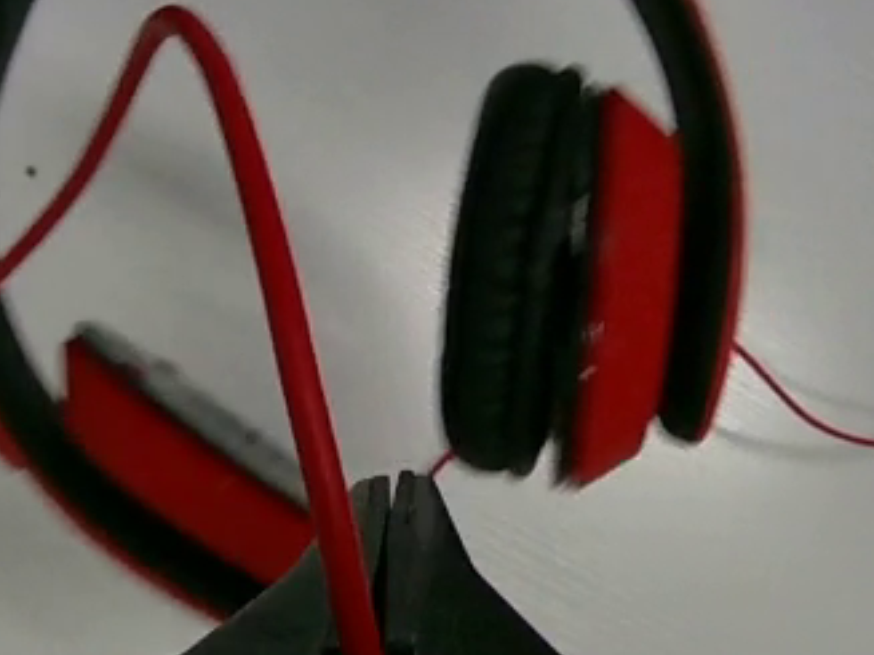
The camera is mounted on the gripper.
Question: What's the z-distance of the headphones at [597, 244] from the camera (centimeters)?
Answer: 19.0

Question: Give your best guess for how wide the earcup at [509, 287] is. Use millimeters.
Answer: 21

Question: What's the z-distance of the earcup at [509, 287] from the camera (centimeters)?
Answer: 19.4

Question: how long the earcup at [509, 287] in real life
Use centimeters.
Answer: 8.0

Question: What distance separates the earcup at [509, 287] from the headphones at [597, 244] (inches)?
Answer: 0.7

